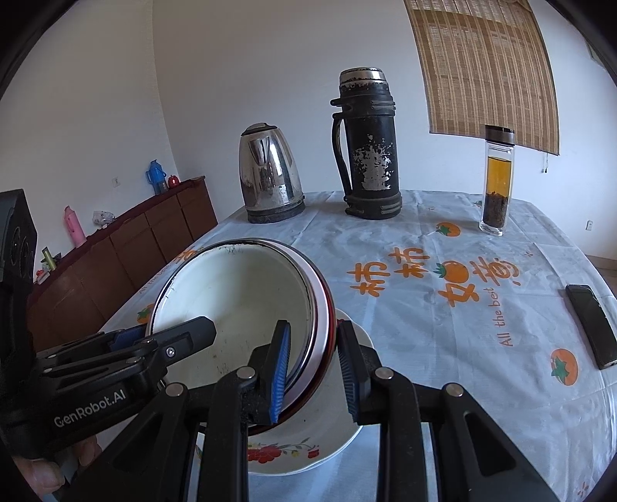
[INFO] the flowered bowl near (309, 452) depth estimate (cm): 12
[INFO] range delta the wooden sideboard near (127, 251) minus the enamel bowl near (235, 294) (cm): 134
[INFO] depth reading for point (291, 203) (cm): 58
[INFO] point (291, 167) depth estimate (cm): 56
[INFO] measured distance the flowered bowl near (309, 452) to the enamel bowl near (235, 294) (cm): 12
